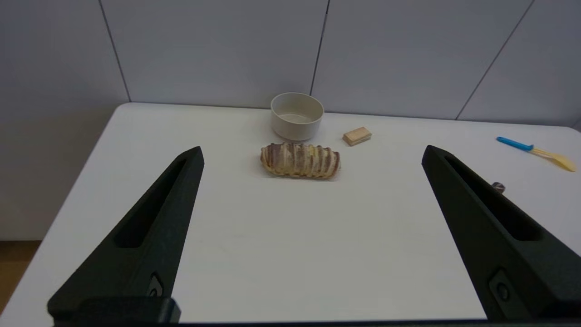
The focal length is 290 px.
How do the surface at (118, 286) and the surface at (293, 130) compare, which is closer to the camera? The surface at (118, 286).
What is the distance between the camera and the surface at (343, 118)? About 70.9 cm.
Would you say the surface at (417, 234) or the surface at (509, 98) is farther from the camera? The surface at (509, 98).
